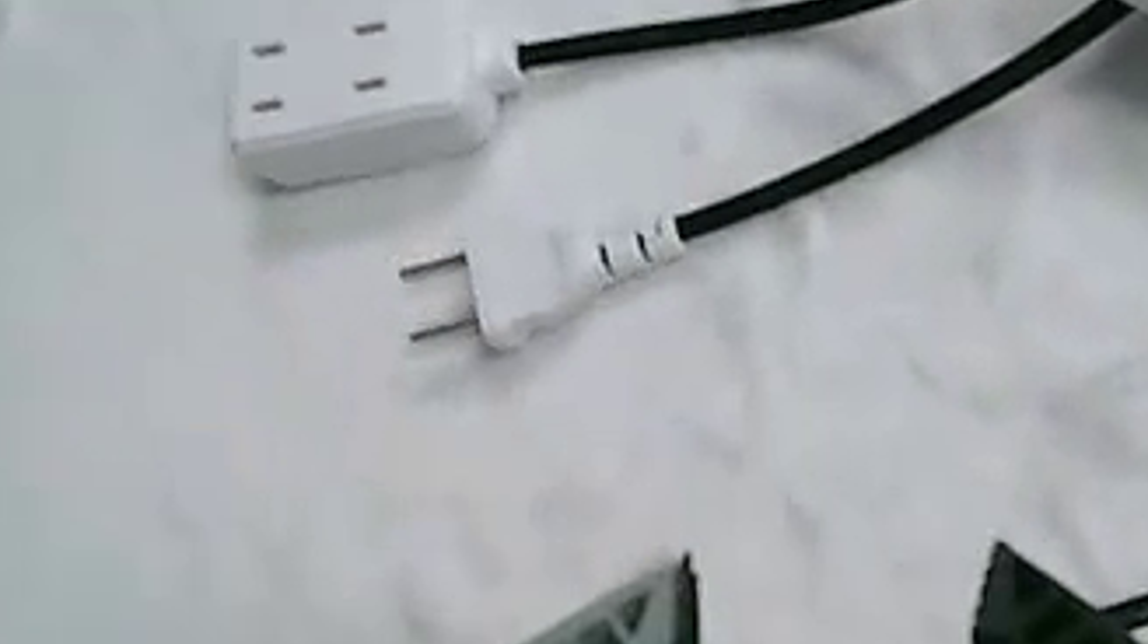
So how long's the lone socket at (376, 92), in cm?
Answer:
About 6 cm.
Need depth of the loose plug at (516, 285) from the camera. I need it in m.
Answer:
Roughly 0.28 m from the viewpoint.
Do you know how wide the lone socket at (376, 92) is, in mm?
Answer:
Somewhere near 28 mm.
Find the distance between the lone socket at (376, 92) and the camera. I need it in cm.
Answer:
Roughly 29 cm.
